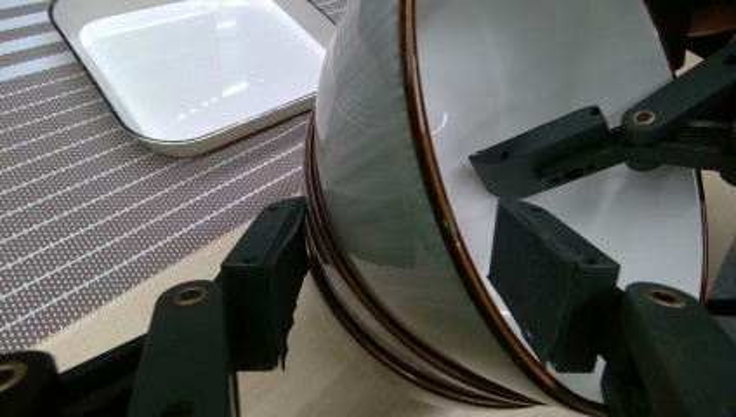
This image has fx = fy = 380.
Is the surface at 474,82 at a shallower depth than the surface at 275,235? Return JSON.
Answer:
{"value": false}
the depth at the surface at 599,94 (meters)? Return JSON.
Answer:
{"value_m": 0.125}
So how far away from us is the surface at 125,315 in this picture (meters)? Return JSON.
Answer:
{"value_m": 0.154}
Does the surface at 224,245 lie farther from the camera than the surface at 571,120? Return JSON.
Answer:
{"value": true}
